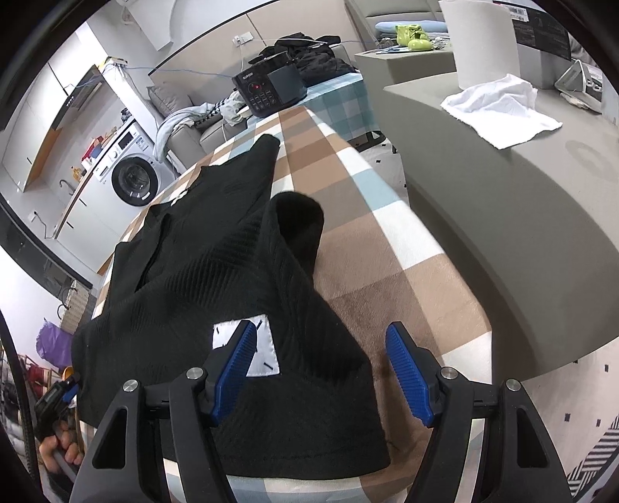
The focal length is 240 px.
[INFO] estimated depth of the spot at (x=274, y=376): 0.147 m
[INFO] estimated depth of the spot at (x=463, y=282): 0.146 m
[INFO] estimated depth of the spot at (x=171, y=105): 1.443 m
